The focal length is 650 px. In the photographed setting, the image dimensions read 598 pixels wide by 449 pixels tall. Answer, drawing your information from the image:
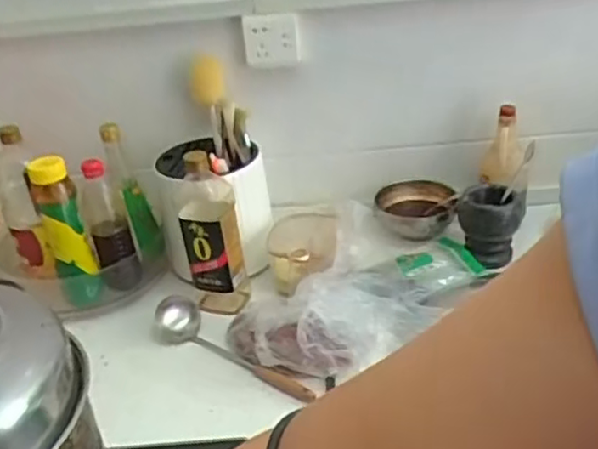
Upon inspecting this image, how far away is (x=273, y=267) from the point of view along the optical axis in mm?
1108

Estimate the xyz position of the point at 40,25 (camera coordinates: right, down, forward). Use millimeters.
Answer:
(-408, -313, 1035)

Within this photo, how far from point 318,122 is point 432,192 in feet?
0.839

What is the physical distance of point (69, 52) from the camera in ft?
3.504

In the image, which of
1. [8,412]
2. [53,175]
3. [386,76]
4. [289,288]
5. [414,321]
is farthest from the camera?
[386,76]

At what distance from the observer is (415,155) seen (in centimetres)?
116.7

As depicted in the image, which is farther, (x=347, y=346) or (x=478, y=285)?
(x=478, y=285)

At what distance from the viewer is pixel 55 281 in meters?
1.043

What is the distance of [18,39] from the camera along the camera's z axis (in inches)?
42.02

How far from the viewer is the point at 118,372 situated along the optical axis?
38.40 inches

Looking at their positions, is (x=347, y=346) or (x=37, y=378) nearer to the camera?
(x=37, y=378)

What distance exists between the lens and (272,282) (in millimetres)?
1119

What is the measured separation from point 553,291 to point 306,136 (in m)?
0.927

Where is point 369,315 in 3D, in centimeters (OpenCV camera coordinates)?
(9.5, 12.1, 86.6)

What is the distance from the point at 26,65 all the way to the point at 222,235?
0.461 meters

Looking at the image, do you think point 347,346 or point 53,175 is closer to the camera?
point 347,346

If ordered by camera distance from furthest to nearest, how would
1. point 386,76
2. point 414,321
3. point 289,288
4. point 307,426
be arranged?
point 386,76 → point 289,288 → point 414,321 → point 307,426

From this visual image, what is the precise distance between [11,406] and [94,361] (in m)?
0.424

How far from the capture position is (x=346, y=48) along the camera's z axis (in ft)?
3.316

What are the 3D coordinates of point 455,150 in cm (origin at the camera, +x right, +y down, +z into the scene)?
(28.1, -13.2, 116.1)

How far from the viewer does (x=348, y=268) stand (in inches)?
39.63

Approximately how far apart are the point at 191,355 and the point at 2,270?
349 millimetres

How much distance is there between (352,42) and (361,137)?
0.186 metres
